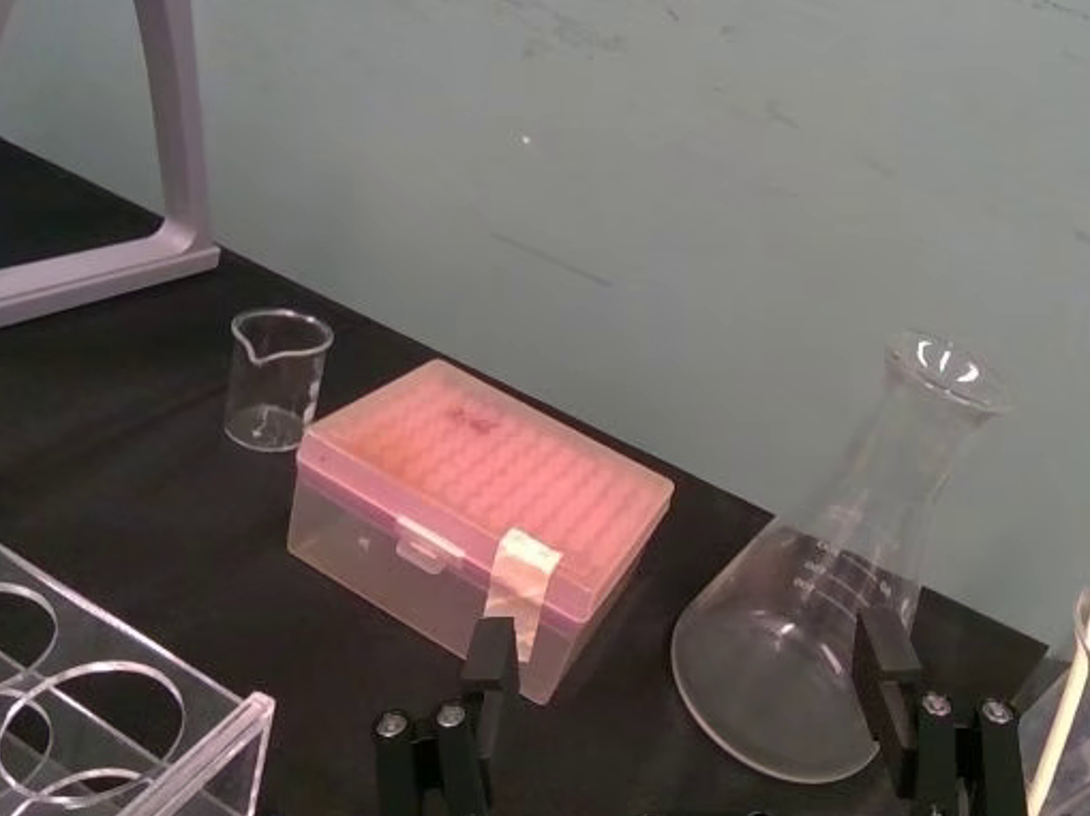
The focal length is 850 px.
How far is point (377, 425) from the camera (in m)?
0.304
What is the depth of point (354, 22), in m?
0.707
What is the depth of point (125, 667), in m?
0.178
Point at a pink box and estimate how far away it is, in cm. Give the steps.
Position in the image: (459, 506)
Edge pixels: (316, 424), (612, 597)
Apparent size = sqrt((612 - 316)^2 + (597 - 424)^2) = 343 px
Real size ≈ 11.6 cm
Distance from the camera = focal length * real size / apparent size = 850 * 11.6 / 343 = 28.7 cm
